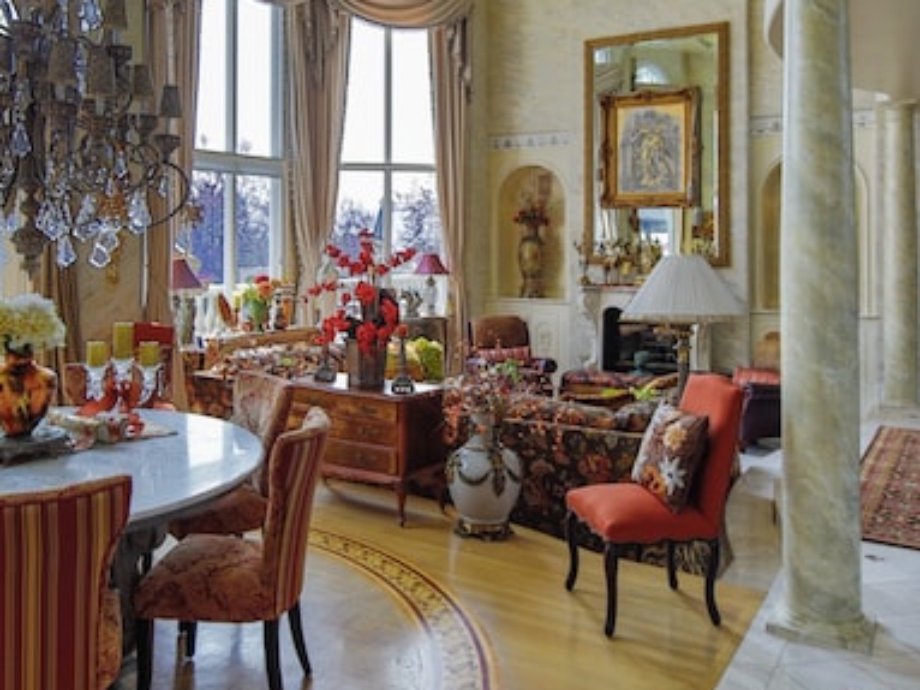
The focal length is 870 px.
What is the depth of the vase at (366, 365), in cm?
509.4
